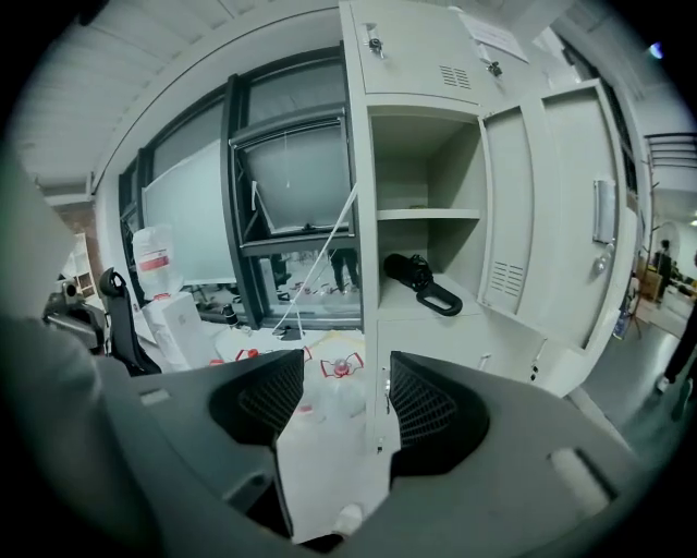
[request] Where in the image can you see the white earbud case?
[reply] I can't tell, because I don't see any white earbud case.
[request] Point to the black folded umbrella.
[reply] (417, 280)
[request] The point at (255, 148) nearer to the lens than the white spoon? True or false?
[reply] I don't see the white spoon anywhere in the frame.
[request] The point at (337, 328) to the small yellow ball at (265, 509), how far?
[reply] This photo doesn't show any small yellow ball.
